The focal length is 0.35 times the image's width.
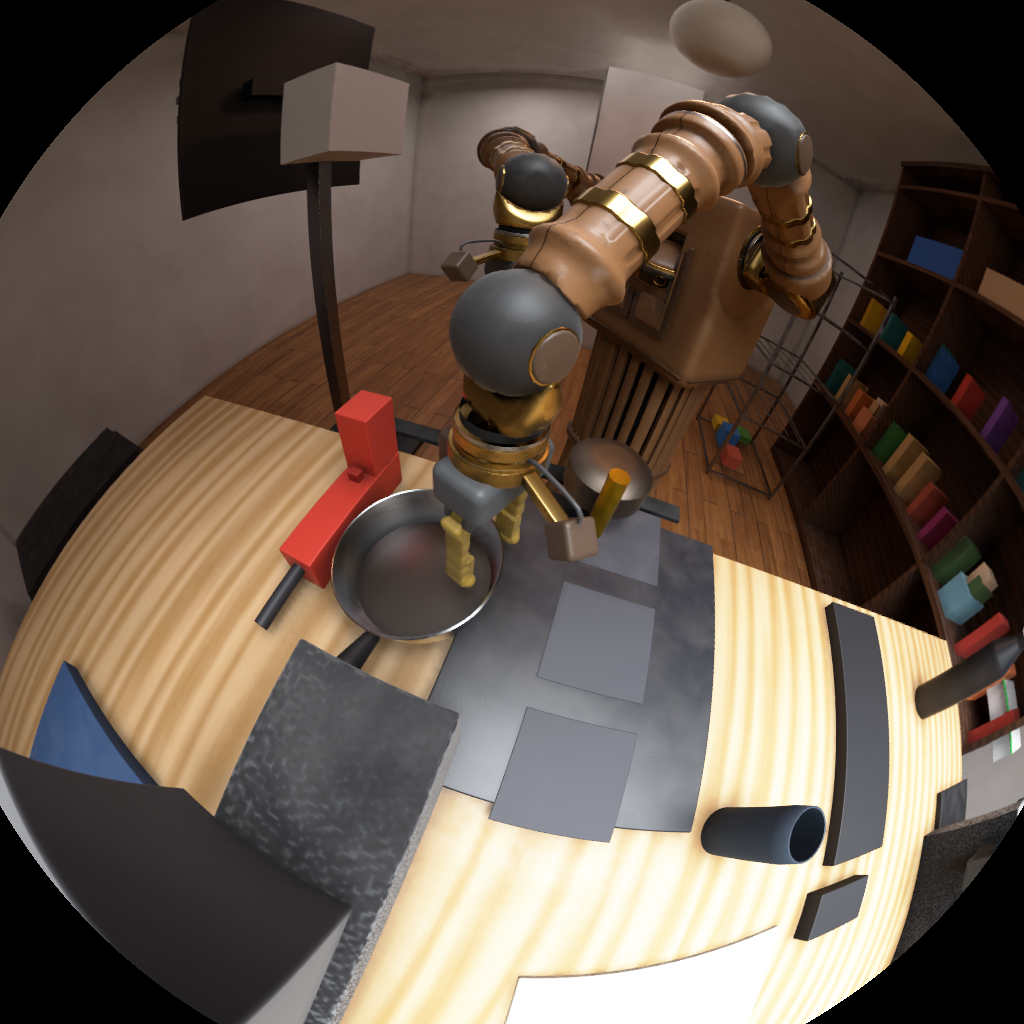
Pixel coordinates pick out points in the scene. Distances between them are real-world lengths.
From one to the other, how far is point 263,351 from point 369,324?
908mm

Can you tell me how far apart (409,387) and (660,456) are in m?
1.568

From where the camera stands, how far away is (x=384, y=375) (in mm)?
1968

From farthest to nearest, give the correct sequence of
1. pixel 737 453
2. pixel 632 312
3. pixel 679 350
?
pixel 737 453 → pixel 632 312 → pixel 679 350

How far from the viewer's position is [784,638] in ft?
1.198

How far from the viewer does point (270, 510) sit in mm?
394

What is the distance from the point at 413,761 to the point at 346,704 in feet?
0.118

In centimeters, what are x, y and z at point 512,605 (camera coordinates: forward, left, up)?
(35.0, -0.1, -9.4)

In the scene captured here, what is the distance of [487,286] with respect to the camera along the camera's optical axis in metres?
0.147

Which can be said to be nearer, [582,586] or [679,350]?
[582,586]

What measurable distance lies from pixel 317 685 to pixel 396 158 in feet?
15.022

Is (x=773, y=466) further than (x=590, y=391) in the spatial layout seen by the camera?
Yes

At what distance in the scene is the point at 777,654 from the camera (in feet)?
1.147

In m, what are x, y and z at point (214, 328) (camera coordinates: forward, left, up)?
(1.659, 2.115, 1.305)

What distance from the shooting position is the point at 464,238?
3.242 meters

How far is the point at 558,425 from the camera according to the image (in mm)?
1830

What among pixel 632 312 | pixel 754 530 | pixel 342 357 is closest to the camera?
pixel 632 312

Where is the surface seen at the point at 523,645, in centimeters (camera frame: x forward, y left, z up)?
(32.4, -1.1, -12.8)

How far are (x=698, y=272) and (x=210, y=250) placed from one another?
2.815 meters

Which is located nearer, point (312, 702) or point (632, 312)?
point (312, 702)

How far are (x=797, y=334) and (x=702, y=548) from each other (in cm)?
430.1

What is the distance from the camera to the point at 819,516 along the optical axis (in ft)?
5.001

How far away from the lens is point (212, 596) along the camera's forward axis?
0.305m
